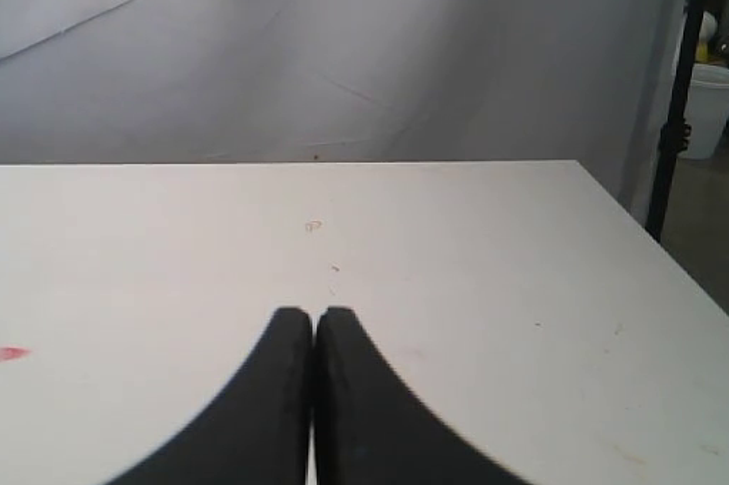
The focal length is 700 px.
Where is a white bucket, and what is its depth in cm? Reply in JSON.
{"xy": [715, 84], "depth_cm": 261.5}
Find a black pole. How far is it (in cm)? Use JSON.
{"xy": [674, 134], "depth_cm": 95.5}
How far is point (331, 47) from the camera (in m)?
0.960
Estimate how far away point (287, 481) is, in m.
0.066
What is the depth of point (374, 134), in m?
1.019
